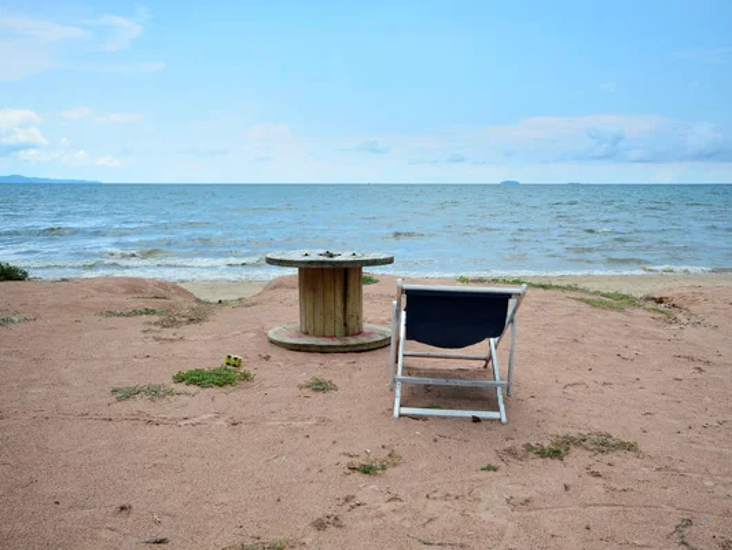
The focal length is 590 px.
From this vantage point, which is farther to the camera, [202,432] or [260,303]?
[260,303]

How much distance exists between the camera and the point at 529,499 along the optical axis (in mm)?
3194

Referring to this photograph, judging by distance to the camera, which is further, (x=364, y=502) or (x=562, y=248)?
(x=562, y=248)

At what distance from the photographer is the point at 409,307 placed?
434 cm

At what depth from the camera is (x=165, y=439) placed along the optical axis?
3873 millimetres

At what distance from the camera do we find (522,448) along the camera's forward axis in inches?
151

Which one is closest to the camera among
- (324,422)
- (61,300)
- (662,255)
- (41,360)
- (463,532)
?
(463,532)

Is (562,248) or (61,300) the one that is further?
(562,248)

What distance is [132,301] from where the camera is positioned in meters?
8.66

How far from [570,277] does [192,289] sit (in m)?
9.06

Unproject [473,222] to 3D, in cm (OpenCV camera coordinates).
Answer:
(595, -293, 3264)

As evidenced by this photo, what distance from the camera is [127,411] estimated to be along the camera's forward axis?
4.31 meters

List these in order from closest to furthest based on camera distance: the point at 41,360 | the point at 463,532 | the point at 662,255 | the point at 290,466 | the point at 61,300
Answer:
1. the point at 463,532
2. the point at 290,466
3. the point at 41,360
4. the point at 61,300
5. the point at 662,255

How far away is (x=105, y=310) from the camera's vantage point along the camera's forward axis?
7.95 meters

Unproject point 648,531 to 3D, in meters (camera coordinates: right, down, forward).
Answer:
(1.41, 1.28, 2.92)

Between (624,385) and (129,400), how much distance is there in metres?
4.10

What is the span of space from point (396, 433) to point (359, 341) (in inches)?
79.5

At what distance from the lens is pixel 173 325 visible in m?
7.13

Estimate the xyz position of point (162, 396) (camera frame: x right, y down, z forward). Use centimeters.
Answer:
(-157, 94, 461)

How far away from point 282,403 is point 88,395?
151 cm

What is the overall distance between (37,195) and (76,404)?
76.9m

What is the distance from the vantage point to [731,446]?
154 inches

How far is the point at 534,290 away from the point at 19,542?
8509 millimetres
